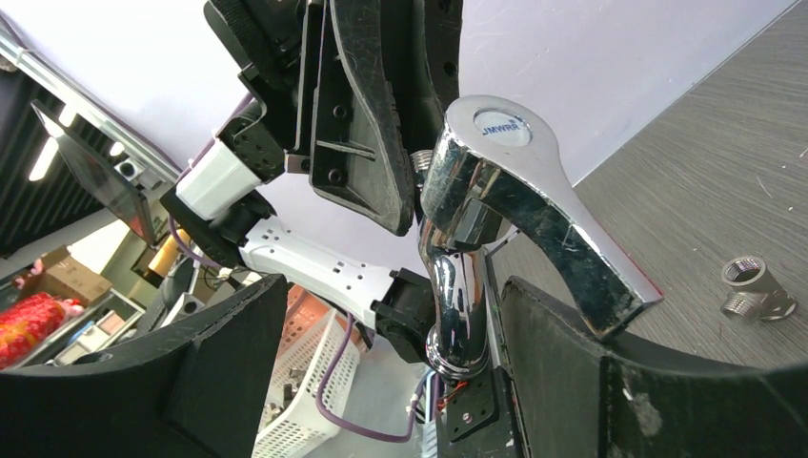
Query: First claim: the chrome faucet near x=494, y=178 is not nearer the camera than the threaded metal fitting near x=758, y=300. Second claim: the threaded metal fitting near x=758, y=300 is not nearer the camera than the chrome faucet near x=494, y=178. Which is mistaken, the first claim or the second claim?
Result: The first claim
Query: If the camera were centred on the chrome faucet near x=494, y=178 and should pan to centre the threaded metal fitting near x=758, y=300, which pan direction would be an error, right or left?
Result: Left
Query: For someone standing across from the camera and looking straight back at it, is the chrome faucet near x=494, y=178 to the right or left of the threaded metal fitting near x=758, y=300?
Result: Right
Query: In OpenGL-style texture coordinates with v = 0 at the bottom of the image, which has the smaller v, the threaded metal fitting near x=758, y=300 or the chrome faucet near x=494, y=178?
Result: The threaded metal fitting
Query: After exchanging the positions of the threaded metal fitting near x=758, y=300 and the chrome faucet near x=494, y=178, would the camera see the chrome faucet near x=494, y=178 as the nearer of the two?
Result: No
